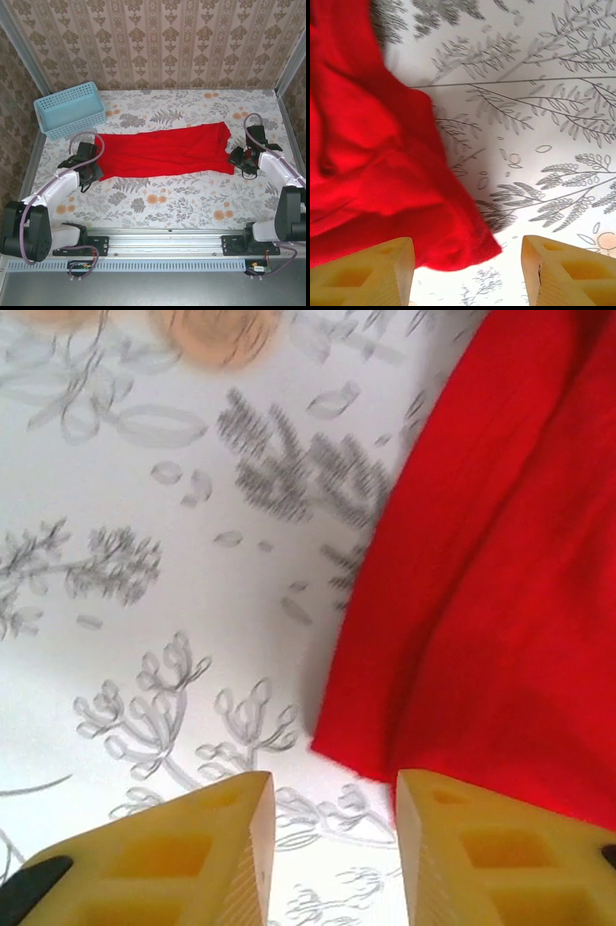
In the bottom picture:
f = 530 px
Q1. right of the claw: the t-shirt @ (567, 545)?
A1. Yes

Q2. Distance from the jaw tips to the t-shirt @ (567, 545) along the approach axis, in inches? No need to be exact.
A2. 2

